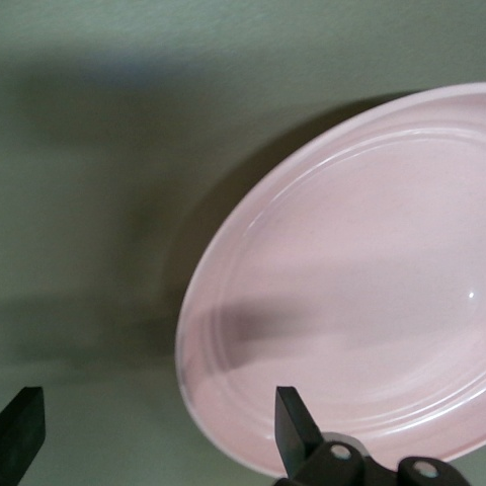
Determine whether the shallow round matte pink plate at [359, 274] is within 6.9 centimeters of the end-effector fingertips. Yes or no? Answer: no
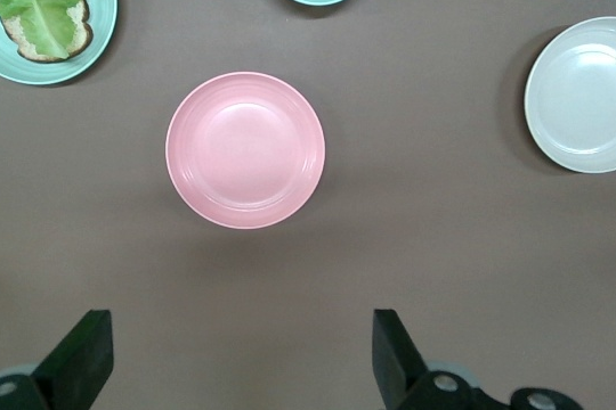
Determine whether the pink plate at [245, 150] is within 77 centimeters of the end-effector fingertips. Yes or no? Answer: yes
